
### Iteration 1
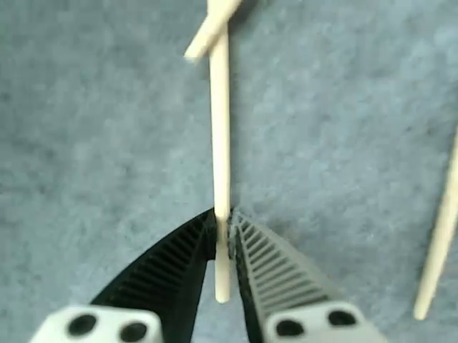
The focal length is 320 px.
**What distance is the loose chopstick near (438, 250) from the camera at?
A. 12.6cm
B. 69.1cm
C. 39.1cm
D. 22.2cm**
A. 12.6cm

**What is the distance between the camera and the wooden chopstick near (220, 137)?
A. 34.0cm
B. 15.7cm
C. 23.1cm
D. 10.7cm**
D. 10.7cm

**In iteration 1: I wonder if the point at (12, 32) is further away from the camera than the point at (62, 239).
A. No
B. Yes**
A. No


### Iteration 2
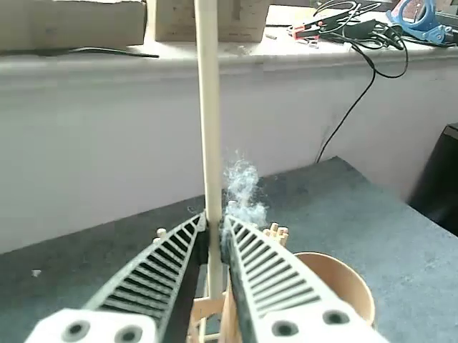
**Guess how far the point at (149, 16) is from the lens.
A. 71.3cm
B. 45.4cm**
B. 45.4cm

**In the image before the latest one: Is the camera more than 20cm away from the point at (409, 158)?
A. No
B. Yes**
A. No

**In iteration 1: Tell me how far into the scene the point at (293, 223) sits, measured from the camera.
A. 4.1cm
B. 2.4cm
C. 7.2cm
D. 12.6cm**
D. 12.6cm

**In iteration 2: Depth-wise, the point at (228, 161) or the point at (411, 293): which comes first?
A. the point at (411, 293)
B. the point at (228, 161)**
A. the point at (411, 293)

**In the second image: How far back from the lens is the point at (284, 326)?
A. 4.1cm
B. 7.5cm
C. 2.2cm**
B. 7.5cm

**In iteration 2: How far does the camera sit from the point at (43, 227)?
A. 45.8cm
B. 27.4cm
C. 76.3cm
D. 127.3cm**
A. 45.8cm

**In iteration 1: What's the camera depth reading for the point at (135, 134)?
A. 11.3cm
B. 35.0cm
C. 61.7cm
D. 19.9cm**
A. 11.3cm

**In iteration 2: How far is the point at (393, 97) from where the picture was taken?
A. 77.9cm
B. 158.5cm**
A. 77.9cm

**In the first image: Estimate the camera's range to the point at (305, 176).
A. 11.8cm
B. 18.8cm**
A. 11.8cm

